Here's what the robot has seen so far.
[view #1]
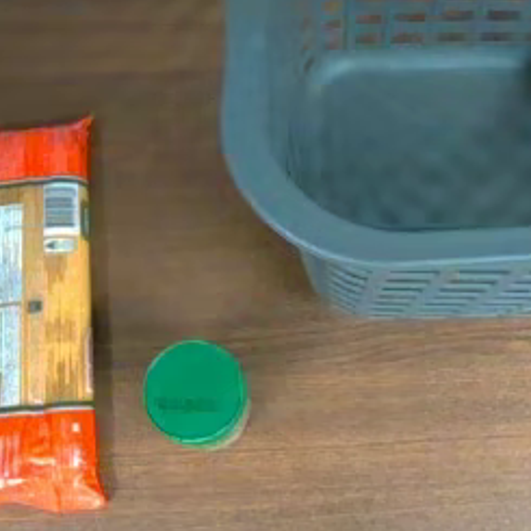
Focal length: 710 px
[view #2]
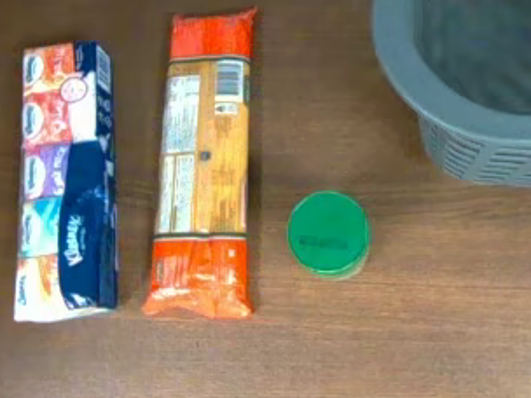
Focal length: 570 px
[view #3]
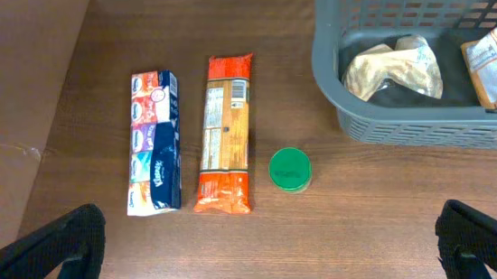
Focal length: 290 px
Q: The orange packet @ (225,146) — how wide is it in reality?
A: 8.3 cm
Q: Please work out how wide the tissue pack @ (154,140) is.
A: 8.2 cm
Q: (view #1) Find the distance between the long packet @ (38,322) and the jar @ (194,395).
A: 15.0 cm
